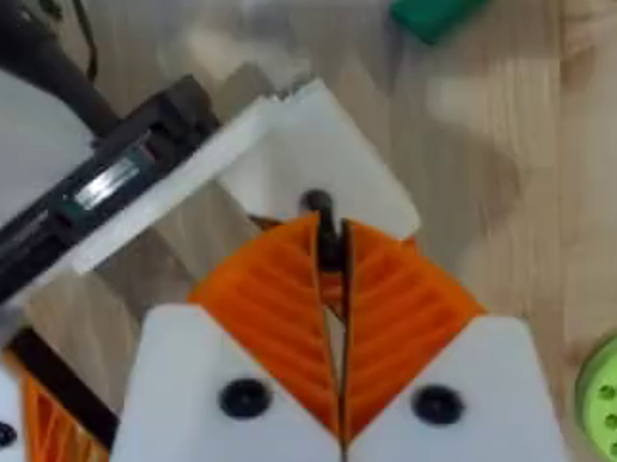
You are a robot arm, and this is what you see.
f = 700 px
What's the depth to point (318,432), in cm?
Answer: Around 11.6 centimetres.
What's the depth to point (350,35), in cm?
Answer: Around 36.3 centimetres.
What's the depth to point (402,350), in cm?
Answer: Around 13.8 centimetres.
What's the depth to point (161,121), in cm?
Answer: Around 18.7 centimetres.
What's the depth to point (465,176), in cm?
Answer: Around 38.2 centimetres.
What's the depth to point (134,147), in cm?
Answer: Around 18.7 centimetres.
